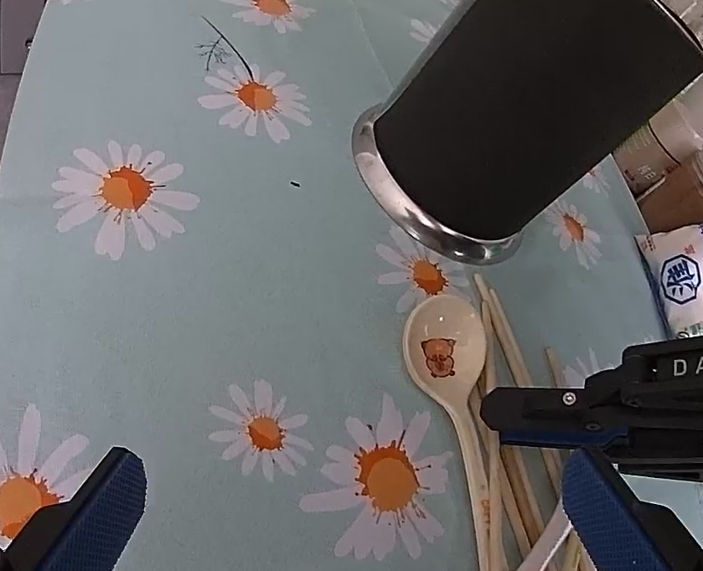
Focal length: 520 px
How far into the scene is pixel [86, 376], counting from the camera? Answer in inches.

Approximately 6.4 inches.

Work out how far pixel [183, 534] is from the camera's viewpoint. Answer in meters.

The depth is 0.151 meters.

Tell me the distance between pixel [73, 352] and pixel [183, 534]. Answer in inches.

They're about 2.9 inches apart.

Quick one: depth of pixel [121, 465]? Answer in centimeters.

About 9.6 centimeters from the camera.

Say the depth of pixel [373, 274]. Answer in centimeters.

About 24.2 centimeters.

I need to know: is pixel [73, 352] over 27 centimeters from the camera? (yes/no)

no

